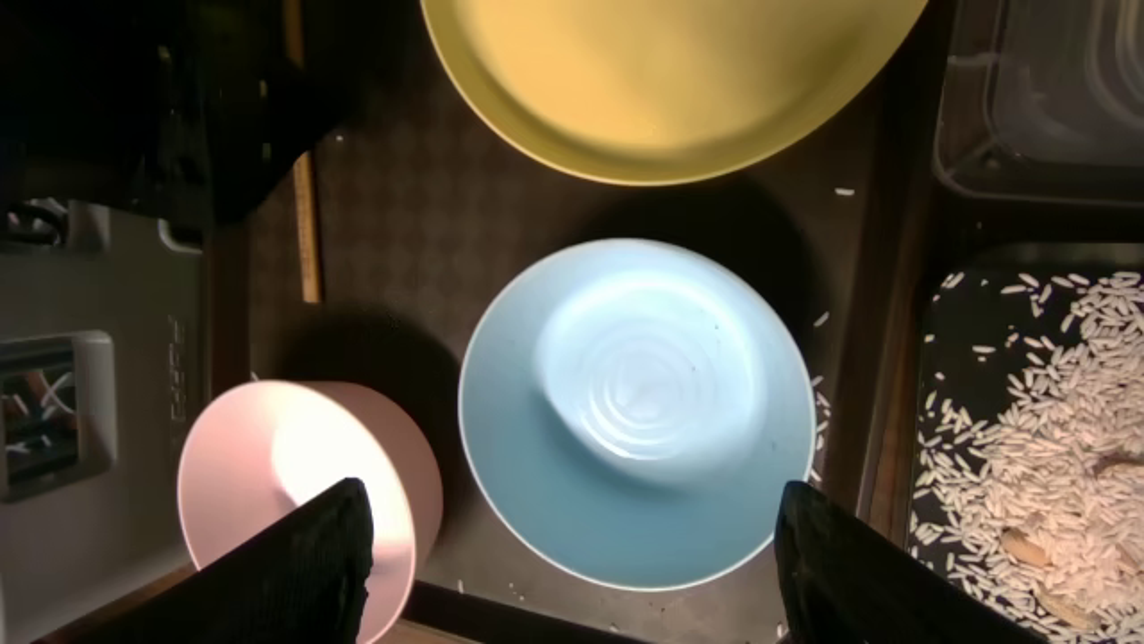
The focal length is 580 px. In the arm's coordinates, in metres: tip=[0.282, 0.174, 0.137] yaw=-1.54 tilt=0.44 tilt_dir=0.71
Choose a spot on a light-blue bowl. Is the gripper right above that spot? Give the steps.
Light-blue bowl: pixel (637, 401)
Spot straight below the gripper: (668, 375)
Error right in the image ≈ -0.013 m
Error up in the image ≈ -0.013 m
Image right, in the arm's axes = (cos(yaw), sin(yaw)) = (cos(-1.54), sin(-1.54)) = (0.031, -1.000)
Image up, in the arm's axes = (-sin(yaw), cos(yaw)) = (1.000, 0.031)
Move = error right × image right + error up × image up = -0.013 × (0.031, -1.000) + (-0.013) × (1.000, 0.031) = (-0.013, 0.013) m
Goal = tip + move = (0.282, 0.174) + (-0.013, 0.013) = (0.269, 0.187) m
Distance to move = √((-0.013)² + 0.013²) = 0.018 m
Lined up (within 0.02 m)? 0.018 < 0.02, so yes
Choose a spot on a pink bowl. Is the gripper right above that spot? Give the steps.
Pink bowl: pixel (288, 437)
Spot straight below the gripper: (668, 375)
Error right in the image ≈ -0.187 m
Error up in the image ≈ -0.043 m
Image right, in the arm's axes = (cos(yaw), sin(yaw)) = (cos(-1.54), sin(-1.54)) = (0.031, -1.000)
Image up, in the arm's axes = (-sin(yaw), cos(yaw)) = (1.000, 0.031)
Move = error right × image right + error up × image up = -0.187 × (0.031, -1.000) + (-0.043) × (1.000, 0.031) = (-0.049, 0.186) m
Goal = tip + move = (0.282, 0.174) + (-0.049, 0.186) = (0.233, 0.360) m
Distance to move = √((-0.049)² + 0.186²) = 0.192 m
Lined up (within 0.02 m)? 0.192 ≥ 0.02, so no
